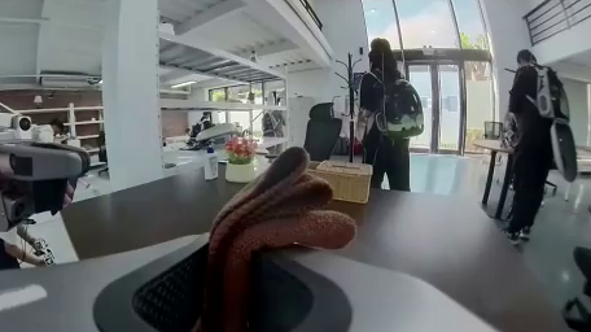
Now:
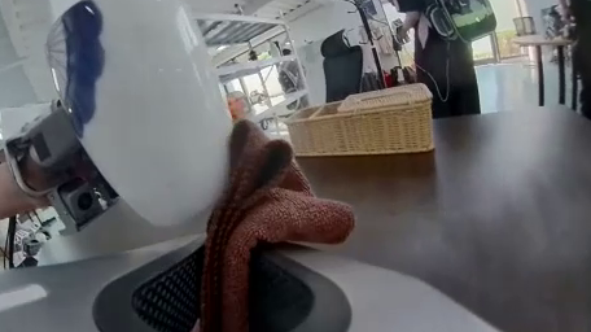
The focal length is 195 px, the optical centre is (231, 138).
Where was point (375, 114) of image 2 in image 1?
[336, 176]
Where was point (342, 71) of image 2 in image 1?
[321, 135]
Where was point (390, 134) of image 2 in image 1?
[343, 189]
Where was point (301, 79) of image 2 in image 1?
[281, 126]
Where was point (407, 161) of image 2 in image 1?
[349, 205]
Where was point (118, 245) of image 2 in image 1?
[155, 219]
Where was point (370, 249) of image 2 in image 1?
hidden
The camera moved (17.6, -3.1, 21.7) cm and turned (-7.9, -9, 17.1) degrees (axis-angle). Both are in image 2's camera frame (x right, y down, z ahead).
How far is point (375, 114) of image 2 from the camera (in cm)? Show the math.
Match in image 1: (336, 176)
Lens distortion: too large to triangulate
Estimated depth: about 31.8 cm
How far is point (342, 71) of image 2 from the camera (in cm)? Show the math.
Match in image 1: (321, 135)
Lens distortion: too large to triangulate
Estimated depth: about 129.7 cm
